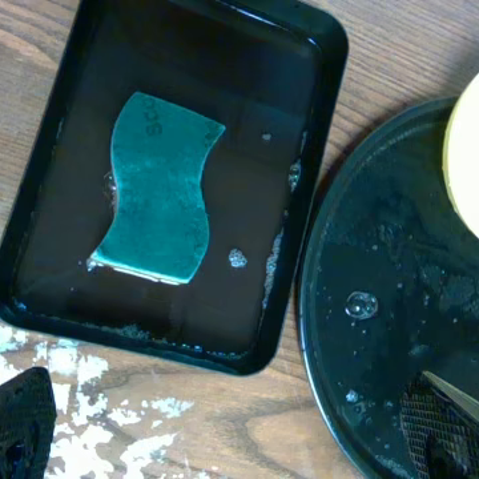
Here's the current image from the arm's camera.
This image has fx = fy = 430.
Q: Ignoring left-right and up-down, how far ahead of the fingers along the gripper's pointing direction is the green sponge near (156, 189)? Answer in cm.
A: 21.1 centimeters.
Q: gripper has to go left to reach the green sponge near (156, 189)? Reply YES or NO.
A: YES.
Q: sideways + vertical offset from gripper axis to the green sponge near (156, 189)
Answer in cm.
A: Left: 5.1 centimeters, down: 2.7 centimeters.
